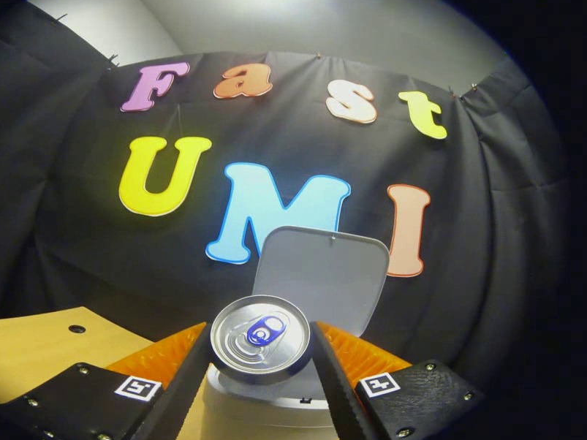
Tell me if the lid located at (322, 271) is nearer to the camera than 0.18 m.
A. No
B. Yes
Answer: A
If you stretched a string from the lid located at (322, 271) straight to the pop can located at (261, 338), how long would it be?
A. 0.327 m
B. 0.202 m
Answer: B
How far away does the pop can located at (261, 338) sit from the point where this was shot?
A. 0.274 m
B. 0.183 m
C. 0.410 m
D. 0.123 m
Answer: D
Is the point at (187, 395) more remote from the camera than the point at (310, 112)?
A. Yes
B. No
Answer: B
distance the point at (334, 229) and the point at (310, 112)
A. 0.875 m
B. 0.188 m
C. 0.405 m
Answer: C
